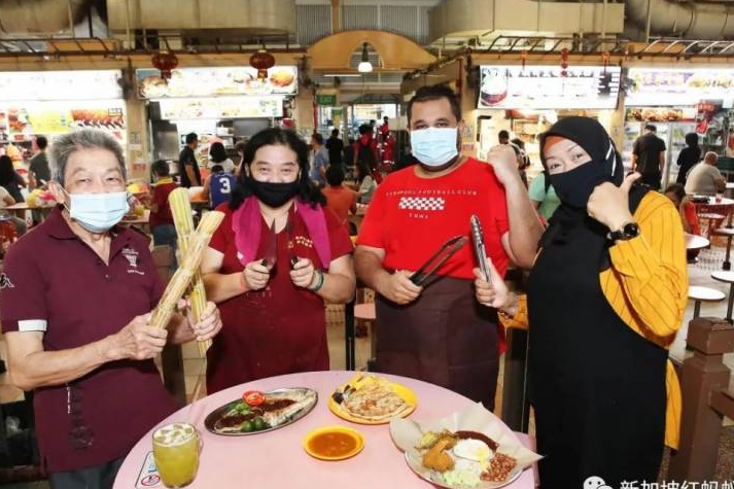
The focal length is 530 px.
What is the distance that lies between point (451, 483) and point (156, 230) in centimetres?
614

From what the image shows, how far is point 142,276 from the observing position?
177 cm

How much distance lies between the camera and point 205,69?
929 centimetres

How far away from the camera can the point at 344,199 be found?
5911 millimetres

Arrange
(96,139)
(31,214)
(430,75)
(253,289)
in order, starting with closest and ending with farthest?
1. (96,139)
2. (253,289)
3. (31,214)
4. (430,75)

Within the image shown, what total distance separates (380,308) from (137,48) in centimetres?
931

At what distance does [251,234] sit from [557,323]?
119 cm

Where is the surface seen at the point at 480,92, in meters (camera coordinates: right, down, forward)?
(2.05, -2.76, 9.68)

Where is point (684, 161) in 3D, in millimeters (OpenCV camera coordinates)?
(6168, -1620, 10446)

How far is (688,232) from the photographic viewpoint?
6.33 metres

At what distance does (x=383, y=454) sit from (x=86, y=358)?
0.88 metres

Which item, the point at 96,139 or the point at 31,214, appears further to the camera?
the point at 31,214

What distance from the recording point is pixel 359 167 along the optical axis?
10415 millimetres

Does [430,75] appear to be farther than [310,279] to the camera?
Yes

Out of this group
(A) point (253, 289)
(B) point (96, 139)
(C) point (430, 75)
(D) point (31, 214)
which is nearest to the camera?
(B) point (96, 139)

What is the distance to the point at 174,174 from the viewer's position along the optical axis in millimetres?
9964

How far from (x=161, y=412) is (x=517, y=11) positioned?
405 inches

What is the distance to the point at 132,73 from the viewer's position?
915 cm

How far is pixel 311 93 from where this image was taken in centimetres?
965

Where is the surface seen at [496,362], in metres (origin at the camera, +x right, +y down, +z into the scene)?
(0.54, 0.49, 2.21)

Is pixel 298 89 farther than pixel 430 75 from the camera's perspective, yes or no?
No

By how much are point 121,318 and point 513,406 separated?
1.87 metres

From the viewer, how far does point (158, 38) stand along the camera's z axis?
31.8ft
